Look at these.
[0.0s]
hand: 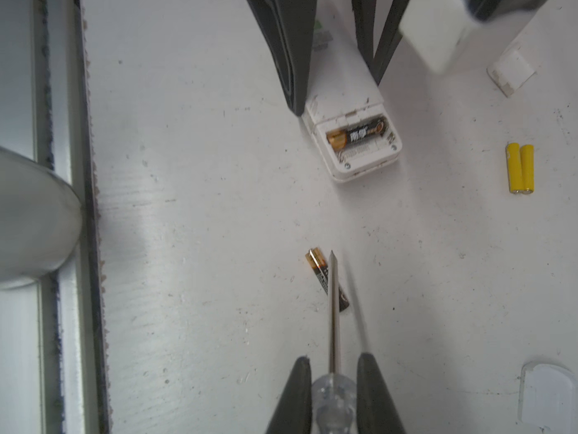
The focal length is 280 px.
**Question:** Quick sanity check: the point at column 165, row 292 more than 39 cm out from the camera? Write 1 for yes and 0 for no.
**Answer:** 0

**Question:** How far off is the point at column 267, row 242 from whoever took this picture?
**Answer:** Estimated at 19.6 cm.

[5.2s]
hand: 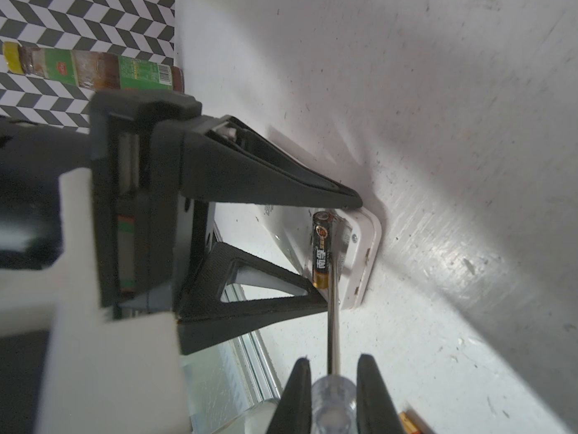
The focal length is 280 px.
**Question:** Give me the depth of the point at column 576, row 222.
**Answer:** Estimated at 6.8 cm.

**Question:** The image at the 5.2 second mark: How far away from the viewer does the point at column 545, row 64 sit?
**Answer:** 7.1 cm from the camera.

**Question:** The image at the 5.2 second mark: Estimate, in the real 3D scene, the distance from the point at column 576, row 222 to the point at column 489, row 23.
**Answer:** 6.5 cm or so.

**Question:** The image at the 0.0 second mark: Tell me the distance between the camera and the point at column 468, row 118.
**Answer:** That's 24.5 cm.

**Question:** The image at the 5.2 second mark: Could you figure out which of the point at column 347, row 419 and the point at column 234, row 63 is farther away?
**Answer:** The point at column 234, row 63 is further.

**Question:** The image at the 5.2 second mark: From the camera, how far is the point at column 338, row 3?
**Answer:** Somewhere near 14.6 cm.

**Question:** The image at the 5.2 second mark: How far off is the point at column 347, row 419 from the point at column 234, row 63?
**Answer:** About 29.1 cm.

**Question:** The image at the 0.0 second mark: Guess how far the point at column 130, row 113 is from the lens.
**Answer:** I'd estimate 21.0 cm.

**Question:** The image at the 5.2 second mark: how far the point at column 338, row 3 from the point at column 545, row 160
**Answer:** 12.6 cm or so.

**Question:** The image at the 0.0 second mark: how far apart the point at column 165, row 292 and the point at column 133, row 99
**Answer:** That's roughly 13.0 cm.

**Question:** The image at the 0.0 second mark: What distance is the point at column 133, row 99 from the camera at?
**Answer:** I'd say 21.3 cm.

